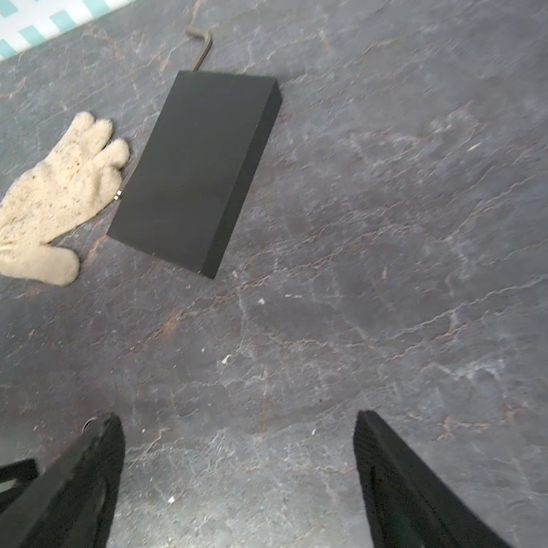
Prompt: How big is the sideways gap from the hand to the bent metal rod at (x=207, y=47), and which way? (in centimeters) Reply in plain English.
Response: Something like 2.8 centimetres left.

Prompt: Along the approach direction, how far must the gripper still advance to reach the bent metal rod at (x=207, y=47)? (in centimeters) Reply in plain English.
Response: 31.8 centimetres forward.

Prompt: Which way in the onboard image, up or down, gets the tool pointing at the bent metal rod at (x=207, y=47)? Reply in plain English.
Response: The answer is up.

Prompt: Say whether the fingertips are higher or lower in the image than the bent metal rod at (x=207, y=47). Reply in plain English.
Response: In the image, the fingertips appear lower than the bent metal rod at (x=207, y=47).

